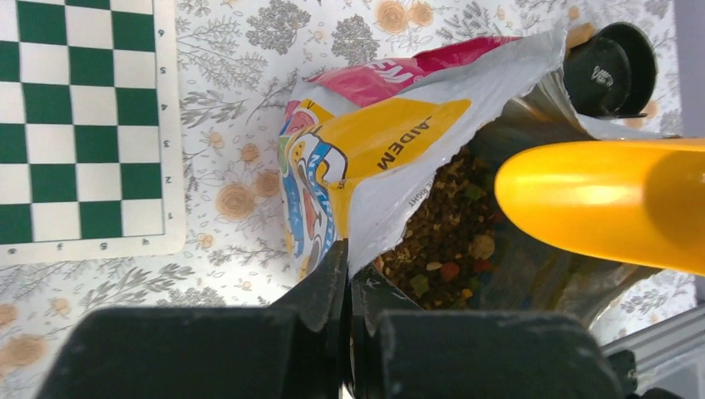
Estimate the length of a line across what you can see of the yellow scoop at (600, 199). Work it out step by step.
Physical size: about 5.2 cm
Endpoints: (600, 141), (600, 257)
Size in the image = 257 - 141 = 116 px
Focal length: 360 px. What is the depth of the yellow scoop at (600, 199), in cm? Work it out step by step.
Distance = focal length * physical size / size in the image = 360 * 5.2 / 116 = 16.1 cm
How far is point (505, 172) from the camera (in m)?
0.175
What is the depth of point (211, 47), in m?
0.375
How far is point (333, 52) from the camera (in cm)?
41.4
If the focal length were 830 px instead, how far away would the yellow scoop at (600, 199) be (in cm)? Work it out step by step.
Distance = focal length * physical size / size in the image = 830 * 5.2 / 116 = 37.2 cm
